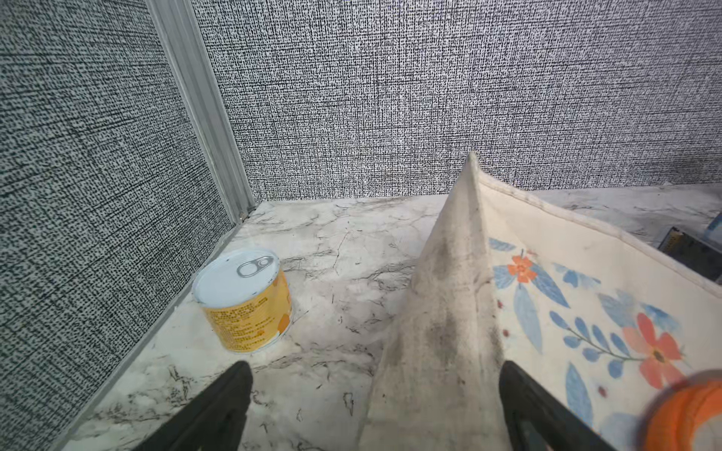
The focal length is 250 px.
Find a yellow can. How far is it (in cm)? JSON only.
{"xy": [244, 301], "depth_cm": 20.2}
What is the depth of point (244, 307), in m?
0.204
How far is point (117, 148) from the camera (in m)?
0.295
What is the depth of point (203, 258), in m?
0.420
